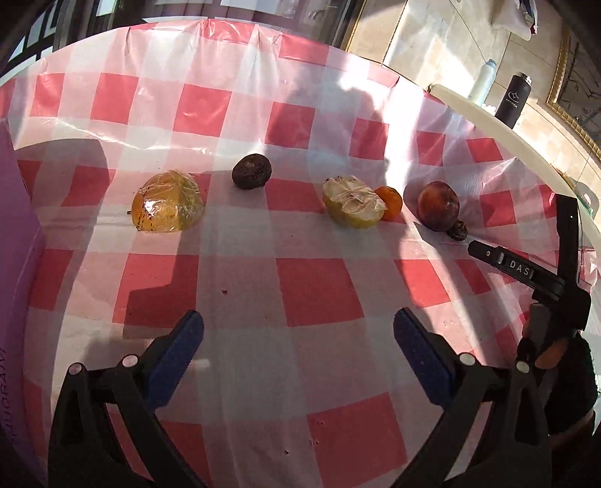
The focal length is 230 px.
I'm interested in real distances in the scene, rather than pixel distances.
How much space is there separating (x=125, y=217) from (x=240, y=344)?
0.14 metres

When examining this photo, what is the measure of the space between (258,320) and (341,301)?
0.06 meters

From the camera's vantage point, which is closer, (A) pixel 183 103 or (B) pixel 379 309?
(B) pixel 379 309

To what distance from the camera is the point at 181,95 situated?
17.9 cm

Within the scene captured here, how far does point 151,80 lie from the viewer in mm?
153

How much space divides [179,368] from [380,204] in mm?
208

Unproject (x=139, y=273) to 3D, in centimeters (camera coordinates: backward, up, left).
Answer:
(-12.9, -1.8, 10.7)

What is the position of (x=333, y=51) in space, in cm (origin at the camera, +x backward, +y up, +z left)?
(-19.2, 22.3, -3.9)

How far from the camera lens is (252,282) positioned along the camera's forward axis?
0.15 m

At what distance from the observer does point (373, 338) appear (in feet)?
0.48

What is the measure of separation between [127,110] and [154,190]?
0.13m

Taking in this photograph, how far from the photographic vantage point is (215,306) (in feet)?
0.43

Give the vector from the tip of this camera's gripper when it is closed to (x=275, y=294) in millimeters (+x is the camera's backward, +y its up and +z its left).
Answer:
(-20, 4, 16)

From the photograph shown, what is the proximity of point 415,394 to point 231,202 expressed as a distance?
21.5 centimetres

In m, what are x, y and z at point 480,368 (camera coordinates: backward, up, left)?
(-0.053, -0.042, -0.062)

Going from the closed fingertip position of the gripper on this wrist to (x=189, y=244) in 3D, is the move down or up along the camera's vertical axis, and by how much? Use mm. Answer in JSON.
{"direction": "up", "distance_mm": 37}

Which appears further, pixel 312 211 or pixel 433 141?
pixel 433 141

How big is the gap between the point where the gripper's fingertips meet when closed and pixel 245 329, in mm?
34

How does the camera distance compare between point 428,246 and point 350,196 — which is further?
point 428,246

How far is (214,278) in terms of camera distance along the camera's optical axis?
14.5 centimetres

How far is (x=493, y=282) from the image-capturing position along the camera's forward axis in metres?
0.24

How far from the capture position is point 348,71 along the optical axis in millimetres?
213

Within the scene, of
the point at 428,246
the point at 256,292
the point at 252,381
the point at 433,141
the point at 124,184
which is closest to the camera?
the point at 252,381

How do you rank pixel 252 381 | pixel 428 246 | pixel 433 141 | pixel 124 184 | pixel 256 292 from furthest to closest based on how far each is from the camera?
1. pixel 433 141
2. pixel 428 246
3. pixel 124 184
4. pixel 256 292
5. pixel 252 381

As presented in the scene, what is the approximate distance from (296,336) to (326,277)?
0.05 m

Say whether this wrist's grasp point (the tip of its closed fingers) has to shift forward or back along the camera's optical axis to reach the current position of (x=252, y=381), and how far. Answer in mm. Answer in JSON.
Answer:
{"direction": "back", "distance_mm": 22}

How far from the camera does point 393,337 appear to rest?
0.15m
